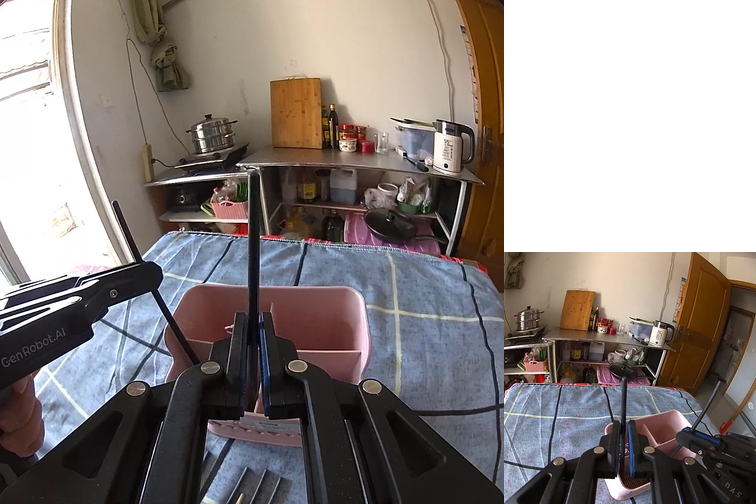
The camera sees the pink caddy at (668,421) at a depth of 23.4 centimeters.
The range from the camera to the spot at pixel (616,433) is 9.4 centimeters.
The 3D distance between the pink caddy at (668,421) and the spot at pixel (537,347) comes to 112.7 centimeters.
For the spot at pixel (646,475) versus the spot at pixel (570,364), the deeper object is the spot at pixel (570,364).
Between the spot at pixel (713,371) and the spot at pixel (646,475), the distance is 370.5 centimeters.
From the spot at pixel (570,364) to the spot at pixel (616,433) it is 138.2 centimeters.
Measured from the camera, the closer of the spot at pixel (566,352) and the spot at pixel (713,371) is the spot at pixel (566,352).
